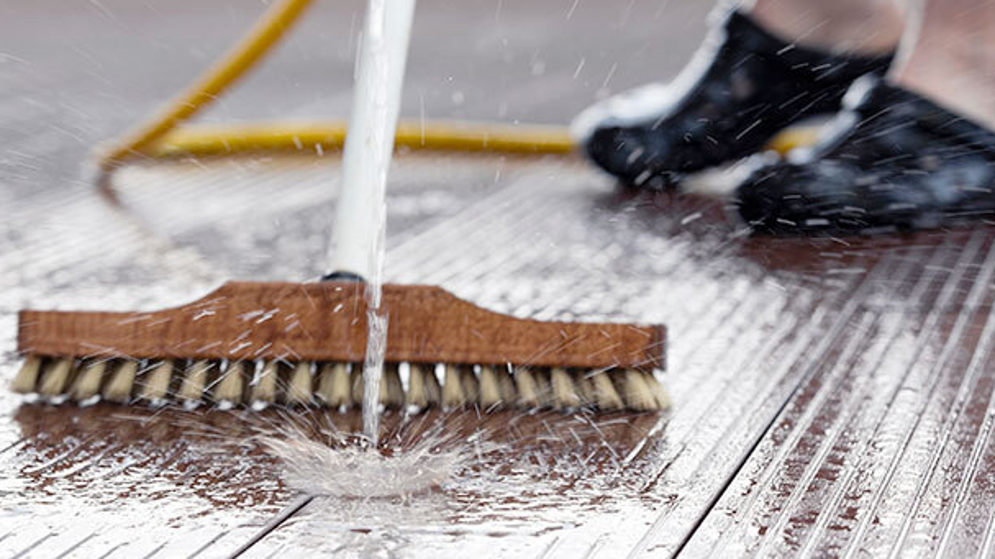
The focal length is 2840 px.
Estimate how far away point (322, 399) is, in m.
1.332
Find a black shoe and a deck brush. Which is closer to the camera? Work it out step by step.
Black shoe: pixel (717, 104), depth ≈ 195.4 cm
Deck brush: pixel (331, 349), depth ≈ 133.1 cm
Compare the depths: 133.1 < 195.4
Closer: deck brush
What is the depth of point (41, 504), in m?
1.192
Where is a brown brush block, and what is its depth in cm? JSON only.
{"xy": [338, 331], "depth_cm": 133.0}
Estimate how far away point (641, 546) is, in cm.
114.4
